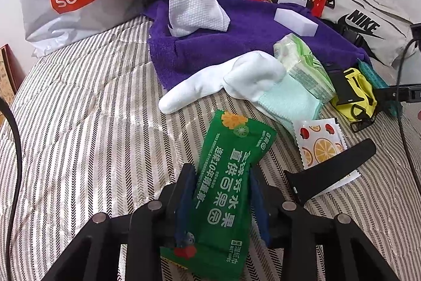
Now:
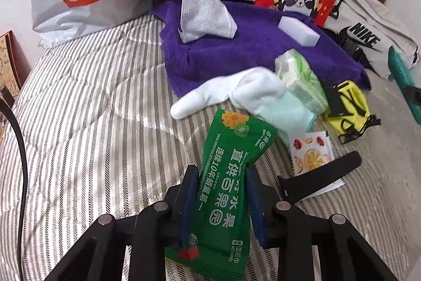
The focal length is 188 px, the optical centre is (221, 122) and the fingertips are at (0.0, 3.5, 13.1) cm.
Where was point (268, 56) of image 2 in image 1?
[266, 45]
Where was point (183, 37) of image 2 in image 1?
[174, 33]
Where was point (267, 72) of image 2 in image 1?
[264, 54]
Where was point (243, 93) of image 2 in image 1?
[237, 75]
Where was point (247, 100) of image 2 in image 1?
[242, 85]
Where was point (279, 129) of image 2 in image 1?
[282, 117]
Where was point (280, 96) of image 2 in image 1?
[280, 80]
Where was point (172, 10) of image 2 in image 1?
[162, 9]
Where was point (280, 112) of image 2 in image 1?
[281, 98]
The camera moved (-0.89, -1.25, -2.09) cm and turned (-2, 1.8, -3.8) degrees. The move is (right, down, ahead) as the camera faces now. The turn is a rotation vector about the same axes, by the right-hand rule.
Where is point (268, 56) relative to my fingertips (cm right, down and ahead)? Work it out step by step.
In image 1: (266, 45)
Lens distortion: too large to triangulate
Estimated depth: about 20.5 cm
Right of the camera: about 5.5 cm
Down from the camera: about -7.7 cm
Offset = (right, down, depth) - fingertips = (5.5, -7.7, 20.5) - (0.0, 3.5, 13.1) = (5.5, -11.2, 7.4) cm
Between the fingers? no
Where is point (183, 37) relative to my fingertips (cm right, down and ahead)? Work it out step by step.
In image 1: (174, 33)
Lens distortion: too large to triangulate
Estimated depth: about 23.4 cm
Right of the camera: about -5.1 cm
Down from the camera: about -11.6 cm
Offset = (right, down, depth) - fingertips = (-5.1, -11.6, 23.4) - (0.0, 3.5, 13.1) = (-5.1, -15.1, 10.3) cm
Between the fingers? no
